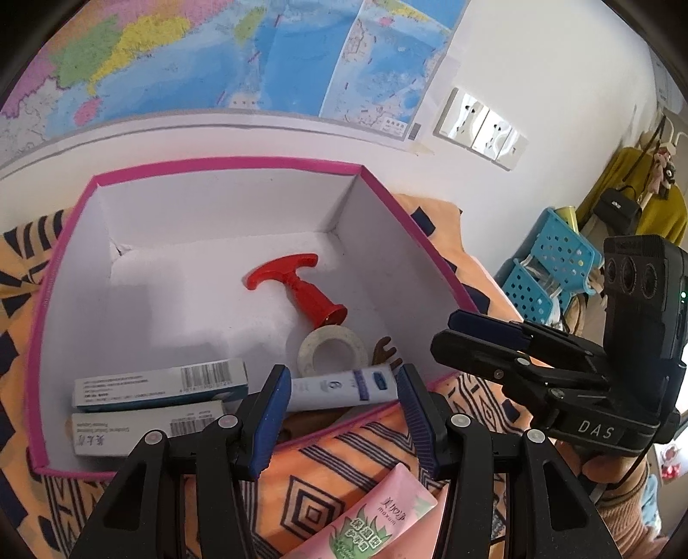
Q: How far does the camera sit from point (217, 381) in mm?
A: 130 millimetres
Q: Along the viewing direction, how far away is point (242, 138) in mm?
A: 236 millimetres
Q: Determine the distance from point (174, 147) to point (413, 107). (Unit: mm)
A: 297 millimetres
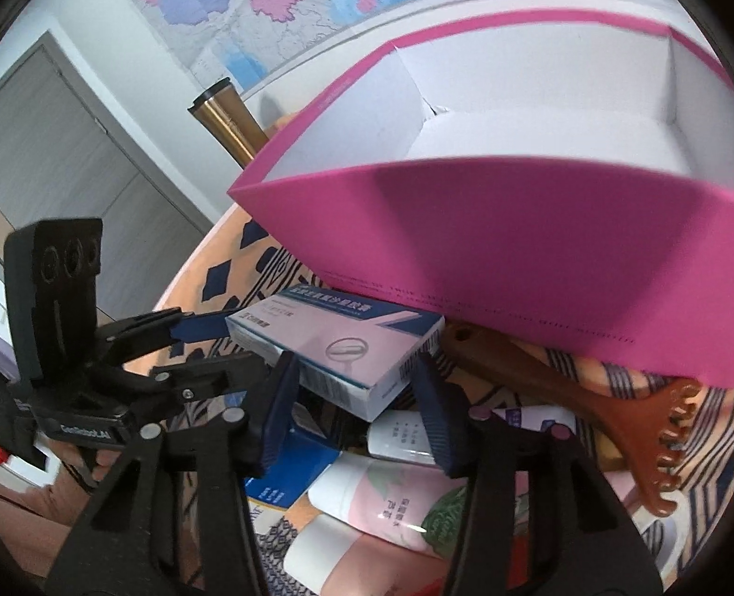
Q: How far does the camera sit from point (164, 256) in mm?
A: 1106 millimetres
Q: Along the viewing direction, how far away is point (147, 389) in mm?
A: 91 millimetres
Q: Determine the distance from point (164, 256) to point (147, 389). (Unit: mm)
A: 1352 millimetres
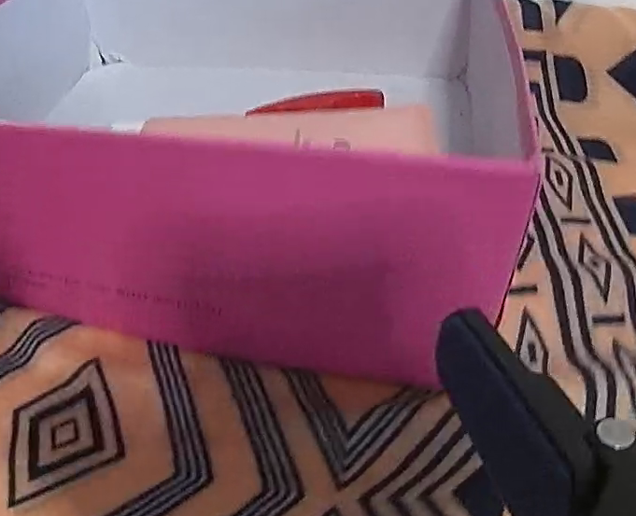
Q: How far does the camera sit from point (479, 417) in mm?
A: 97 millimetres
Q: Along the viewing direction, how far away is point (275, 338) in mm?
A: 210 millimetres
Q: Determine the distance from point (479, 417) to point (474, 281). (Unit: mm)
A: 78 millimetres
